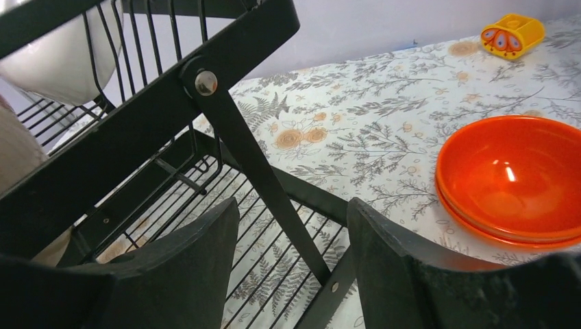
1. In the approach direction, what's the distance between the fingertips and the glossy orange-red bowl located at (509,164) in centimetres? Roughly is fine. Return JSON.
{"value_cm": 8}
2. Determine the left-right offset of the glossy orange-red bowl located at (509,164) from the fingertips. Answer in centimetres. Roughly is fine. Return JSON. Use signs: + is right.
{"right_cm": 18}
